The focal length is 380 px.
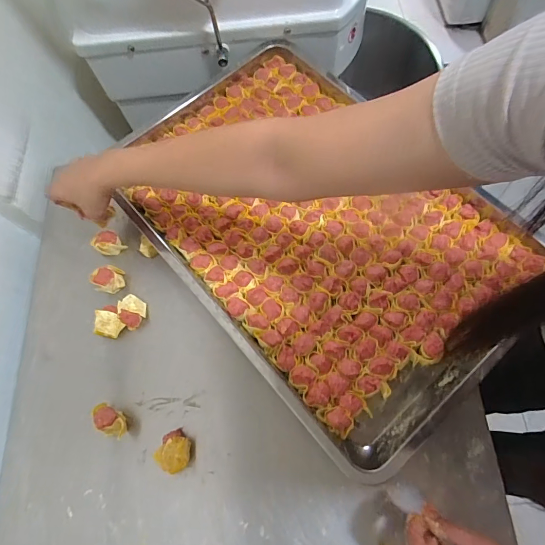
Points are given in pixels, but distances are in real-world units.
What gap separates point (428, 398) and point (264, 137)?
366 mm

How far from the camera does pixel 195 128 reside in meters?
0.626

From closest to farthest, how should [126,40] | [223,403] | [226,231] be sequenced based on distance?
[223,403] < [226,231] < [126,40]

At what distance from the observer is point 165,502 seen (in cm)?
45.9

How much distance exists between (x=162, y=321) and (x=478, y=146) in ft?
1.463

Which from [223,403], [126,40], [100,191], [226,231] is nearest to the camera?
[100,191]

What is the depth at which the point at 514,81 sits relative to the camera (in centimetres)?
19.1

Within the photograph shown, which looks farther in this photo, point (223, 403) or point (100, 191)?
point (223, 403)

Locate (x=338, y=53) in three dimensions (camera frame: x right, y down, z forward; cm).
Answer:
(12.1, -40.1, 69.7)

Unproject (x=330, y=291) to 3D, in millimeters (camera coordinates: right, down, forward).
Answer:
(77, 25, 506)

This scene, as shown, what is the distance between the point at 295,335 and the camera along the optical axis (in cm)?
49.4

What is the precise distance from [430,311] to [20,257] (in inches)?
24.68

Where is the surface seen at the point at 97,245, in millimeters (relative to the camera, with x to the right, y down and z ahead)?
(-251, -39, 557)

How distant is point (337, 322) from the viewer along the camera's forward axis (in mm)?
493

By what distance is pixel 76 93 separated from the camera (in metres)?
0.765

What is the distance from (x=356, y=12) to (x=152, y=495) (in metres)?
0.775

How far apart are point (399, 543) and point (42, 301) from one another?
564 mm

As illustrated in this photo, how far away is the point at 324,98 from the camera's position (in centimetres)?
61.7

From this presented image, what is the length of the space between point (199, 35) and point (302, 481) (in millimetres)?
688

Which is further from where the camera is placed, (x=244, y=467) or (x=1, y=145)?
(x=1, y=145)

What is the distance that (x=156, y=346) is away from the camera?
0.530 meters

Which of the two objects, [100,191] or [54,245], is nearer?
[100,191]

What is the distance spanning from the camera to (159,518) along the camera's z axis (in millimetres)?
452
